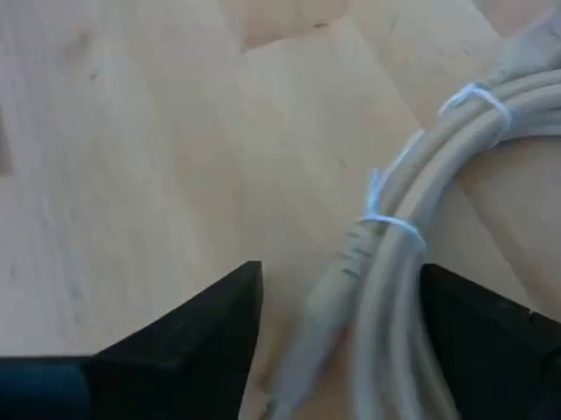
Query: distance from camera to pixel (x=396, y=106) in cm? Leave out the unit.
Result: 12.3
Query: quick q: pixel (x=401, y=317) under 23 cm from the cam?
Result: Yes
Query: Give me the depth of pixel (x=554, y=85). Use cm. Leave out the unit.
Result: 10.8
